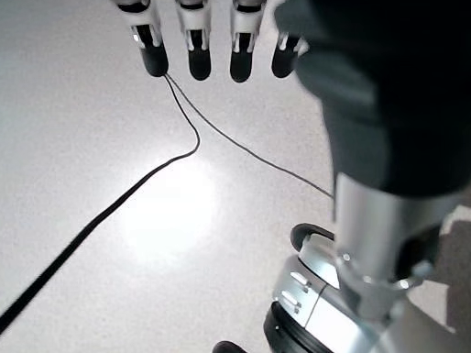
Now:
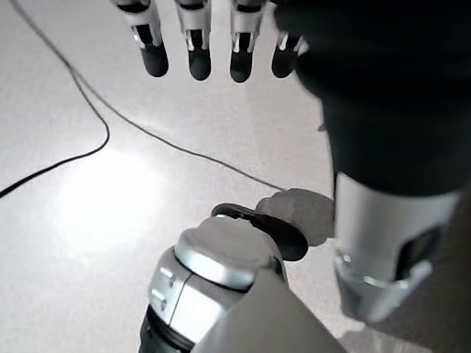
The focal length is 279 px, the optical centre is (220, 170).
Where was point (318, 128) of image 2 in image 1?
hidden
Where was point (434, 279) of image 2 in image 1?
out of view
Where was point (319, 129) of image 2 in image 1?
hidden
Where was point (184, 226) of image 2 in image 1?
[263, 234]
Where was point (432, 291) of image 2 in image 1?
out of view
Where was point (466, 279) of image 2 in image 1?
out of view
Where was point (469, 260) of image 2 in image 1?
out of view
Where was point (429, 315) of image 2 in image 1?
out of view
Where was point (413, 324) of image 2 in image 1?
out of view
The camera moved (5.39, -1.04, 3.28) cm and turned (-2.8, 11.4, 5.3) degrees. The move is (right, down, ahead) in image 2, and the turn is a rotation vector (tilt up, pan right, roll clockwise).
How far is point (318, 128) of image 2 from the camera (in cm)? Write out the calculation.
In image 1: hidden, so can't triangulate
Estimated depth ≈ 58.1 cm
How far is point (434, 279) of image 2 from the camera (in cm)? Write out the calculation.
In image 1: out of view, so can't triangulate
Estimated depth ≈ 53.1 cm
